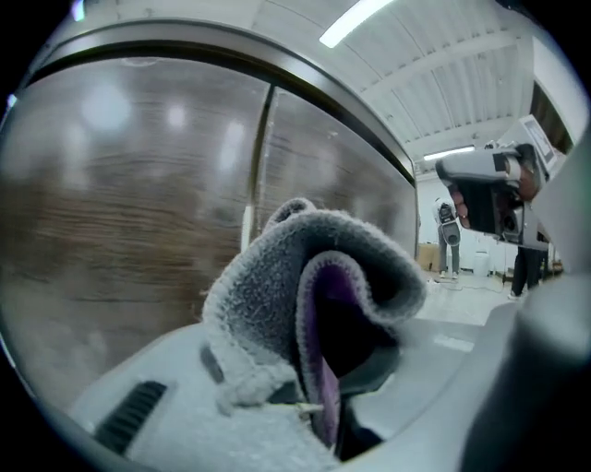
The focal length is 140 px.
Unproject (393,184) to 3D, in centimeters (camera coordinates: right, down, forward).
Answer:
(17.3, -8.7, 22.1)

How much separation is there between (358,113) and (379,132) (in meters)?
0.06

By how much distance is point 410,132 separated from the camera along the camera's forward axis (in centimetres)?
210.8

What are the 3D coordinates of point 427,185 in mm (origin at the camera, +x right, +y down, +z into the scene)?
(3817, -1400, 3211)

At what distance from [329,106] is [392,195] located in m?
0.18

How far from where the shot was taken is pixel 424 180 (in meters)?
3.23

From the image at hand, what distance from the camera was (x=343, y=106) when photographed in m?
0.14

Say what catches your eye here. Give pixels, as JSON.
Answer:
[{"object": "door", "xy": [120, 202]}, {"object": "folded cloth", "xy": [315, 287]}]

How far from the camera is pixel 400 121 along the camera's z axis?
1921mm

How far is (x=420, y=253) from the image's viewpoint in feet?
9.16

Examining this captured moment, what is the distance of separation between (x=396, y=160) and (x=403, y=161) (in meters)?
0.04

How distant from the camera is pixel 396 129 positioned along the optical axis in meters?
2.17

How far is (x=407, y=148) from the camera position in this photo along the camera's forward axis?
256.7 cm

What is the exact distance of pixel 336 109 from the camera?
0.14 m
